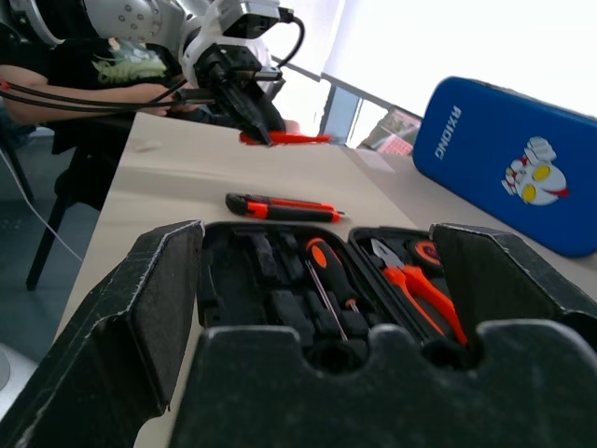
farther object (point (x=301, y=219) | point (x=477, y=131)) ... Point (x=477, y=131).
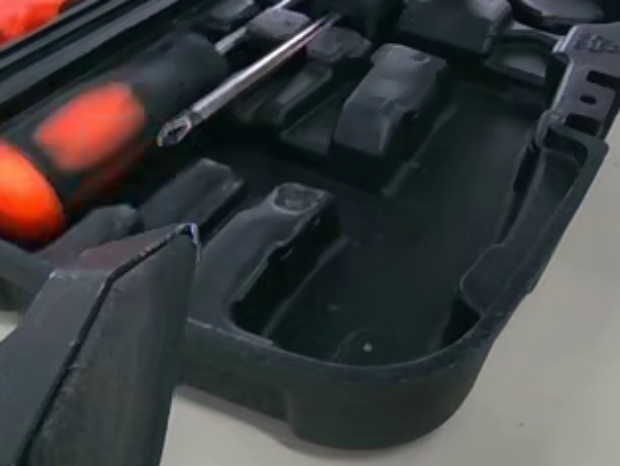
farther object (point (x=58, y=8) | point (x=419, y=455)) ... Point (x=58, y=8).
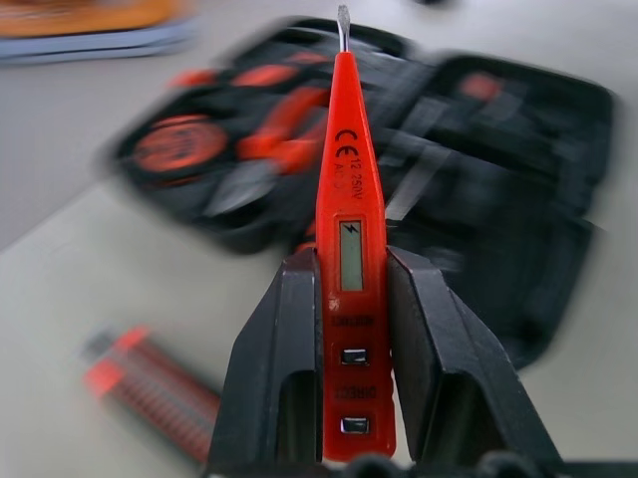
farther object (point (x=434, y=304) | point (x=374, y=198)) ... Point (x=374, y=198).
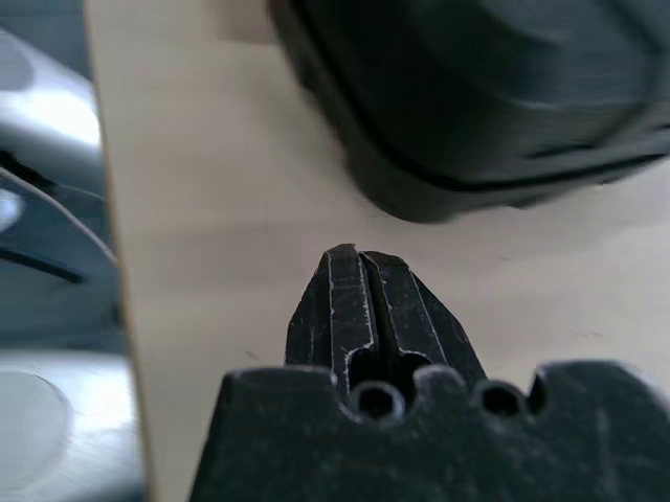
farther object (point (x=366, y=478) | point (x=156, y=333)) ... Point (x=156, y=333).
